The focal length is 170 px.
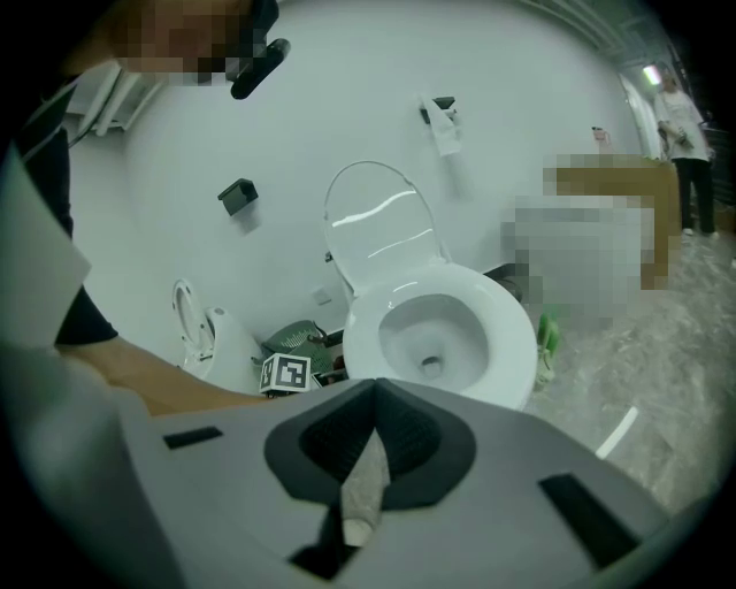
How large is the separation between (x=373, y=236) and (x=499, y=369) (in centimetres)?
49.8

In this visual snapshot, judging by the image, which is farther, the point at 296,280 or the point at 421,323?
the point at 296,280

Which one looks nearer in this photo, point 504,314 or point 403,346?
point 504,314

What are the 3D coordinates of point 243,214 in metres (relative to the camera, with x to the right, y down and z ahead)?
(-0.741, -0.445, 0.785)

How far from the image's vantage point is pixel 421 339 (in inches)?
22.72

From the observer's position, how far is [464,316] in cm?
40.4

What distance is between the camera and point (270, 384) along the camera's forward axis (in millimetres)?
241

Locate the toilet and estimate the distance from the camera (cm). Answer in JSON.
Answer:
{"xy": [507, 335], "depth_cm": 21.5}

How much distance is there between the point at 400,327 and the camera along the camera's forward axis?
1.786 ft

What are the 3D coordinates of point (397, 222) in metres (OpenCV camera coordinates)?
(0.071, -0.235, 0.545)

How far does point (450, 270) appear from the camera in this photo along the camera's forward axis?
0.453 meters

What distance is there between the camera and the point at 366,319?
43.0cm

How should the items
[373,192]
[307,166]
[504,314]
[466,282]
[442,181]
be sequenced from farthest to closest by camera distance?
[442,181]
[307,166]
[373,192]
[466,282]
[504,314]

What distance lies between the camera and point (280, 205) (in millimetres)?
795

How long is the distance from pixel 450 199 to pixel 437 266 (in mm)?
608

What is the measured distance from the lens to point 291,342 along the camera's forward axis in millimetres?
923

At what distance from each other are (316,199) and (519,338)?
0.960 meters

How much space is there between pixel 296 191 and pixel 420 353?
95.2 cm
